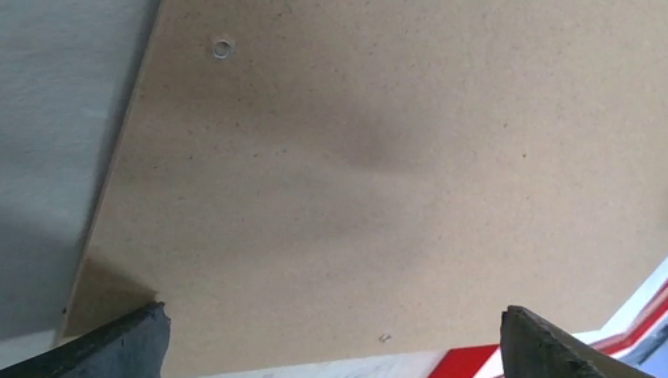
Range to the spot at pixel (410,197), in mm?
173 millimetres.
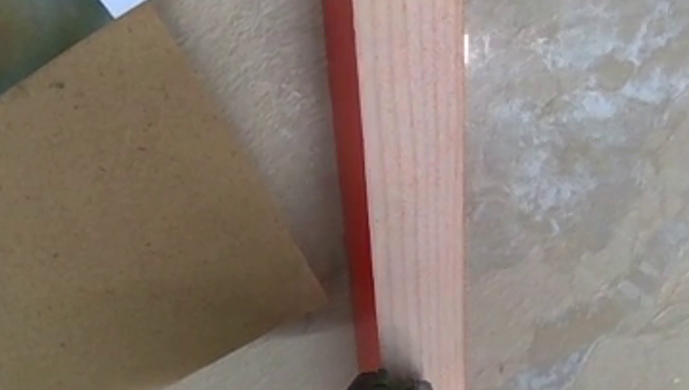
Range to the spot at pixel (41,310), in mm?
139 millimetres.
